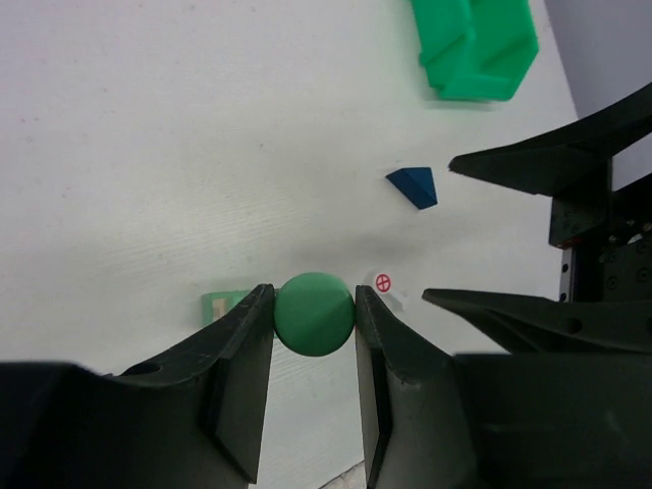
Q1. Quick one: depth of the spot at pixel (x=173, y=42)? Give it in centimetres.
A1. Approx. 33.6 centimetres

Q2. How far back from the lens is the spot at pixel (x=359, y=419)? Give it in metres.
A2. Approx. 0.370 metres

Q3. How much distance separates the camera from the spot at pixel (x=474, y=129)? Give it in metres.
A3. Approx. 0.512 metres

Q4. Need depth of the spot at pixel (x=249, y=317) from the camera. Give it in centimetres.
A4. Approx. 10.9 centimetres

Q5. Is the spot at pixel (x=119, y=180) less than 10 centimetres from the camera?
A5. No

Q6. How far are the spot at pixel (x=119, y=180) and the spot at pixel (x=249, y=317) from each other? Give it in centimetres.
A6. Approx. 24.6 centimetres

